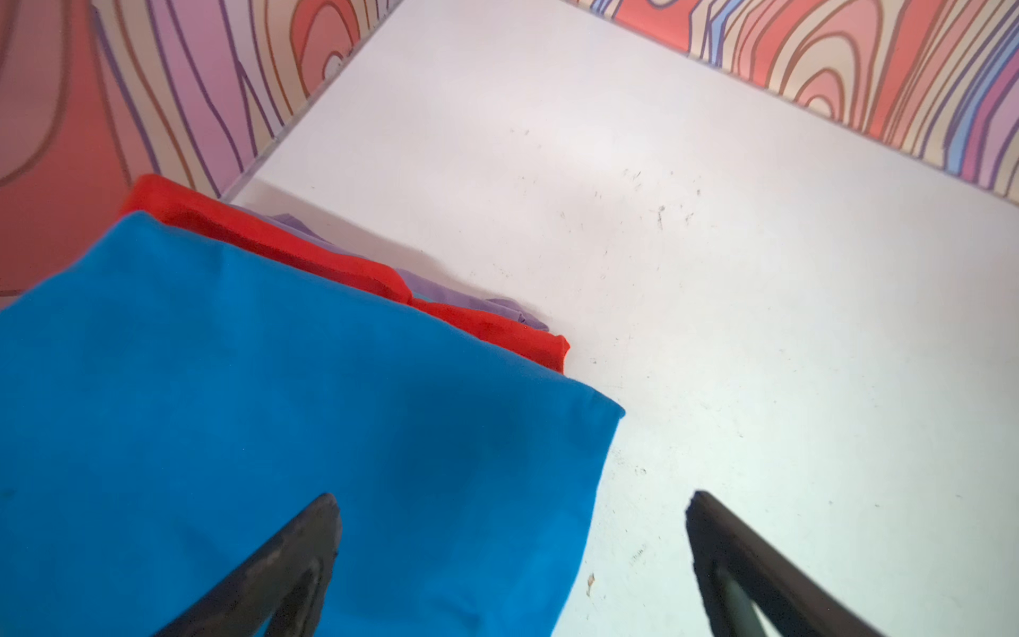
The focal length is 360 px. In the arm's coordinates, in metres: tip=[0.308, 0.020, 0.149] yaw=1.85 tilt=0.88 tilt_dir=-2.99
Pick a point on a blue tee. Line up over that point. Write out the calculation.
Blue tee: pixel (276, 413)
Going straight down, the gripper lands at: (488, 504)
Offset right in the image ~ -0.087 m
Offset up in the image ~ 0.032 m
Image right, in the arm's axes = (cos(yaw), sin(yaw)) = (cos(1.85), sin(1.85)) = (-0.276, 0.961)
Image up, in the arm's axes = (-sin(yaw), cos(yaw)) = (-0.961, -0.276)
Move = offset right * image right + offset up * image up = -0.087 * (-0.276, 0.961) + 0.032 * (-0.961, -0.276) = (-0.007, -0.092) m
New position = tip + move = (0.308, 0.020) + (-0.007, -0.092) = (0.301, -0.072) m
Length of the move = sqrt((-0.007)**2 + (-0.092)**2) = 0.092 m
Already lined up (within 0.02 m)? 0.092 >= 0.02, so no
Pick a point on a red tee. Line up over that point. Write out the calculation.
Red tee: pixel (264, 243)
Going straight down, the gripper lands at: (488, 504)
Offset right in the image ~ -0.118 m
Offset up in the image ~ 0.115 m
Image right, in the arm's axes = (cos(yaw), sin(yaw)) = (cos(1.85), sin(1.85)) = (-0.276, 0.961)
Image up, in the arm's axes = (-sin(yaw), cos(yaw)) = (-0.961, -0.276)
Move = offset right * image right + offset up * image up = -0.118 * (-0.276, 0.961) + 0.115 * (-0.961, -0.276) = (-0.078, -0.145) m
New position = tip + move = (0.308, 0.020) + (-0.078, -0.145) = (0.230, -0.125) m
Length of the move = sqrt((-0.078)**2 + (-0.145)**2) = 0.165 m
Already lined up (within 0.02 m)? 0.165 >= 0.02, so no
